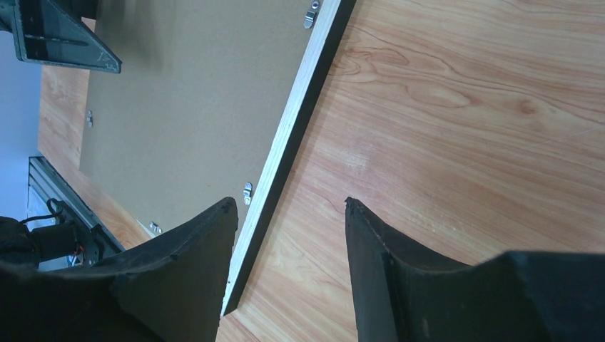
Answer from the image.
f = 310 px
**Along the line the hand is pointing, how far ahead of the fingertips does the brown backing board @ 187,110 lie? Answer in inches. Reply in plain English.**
For the fingertips to be even with the brown backing board @ 187,110, the arm must advance 7.7 inches.

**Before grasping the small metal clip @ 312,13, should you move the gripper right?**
yes

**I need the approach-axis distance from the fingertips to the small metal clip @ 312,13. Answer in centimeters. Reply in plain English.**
The small metal clip @ 312,13 lies ahead of the gripper tips, along the gripper axis, by 17.8 centimeters.

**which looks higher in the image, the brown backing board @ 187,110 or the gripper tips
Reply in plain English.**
In the image, the brown backing board @ 187,110 appears higher than the gripper tips.

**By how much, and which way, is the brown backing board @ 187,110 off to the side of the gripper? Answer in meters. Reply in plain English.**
Relative to the jaws, the side-to-side position of the brown backing board @ 187,110 is 0.124 meters to the left.

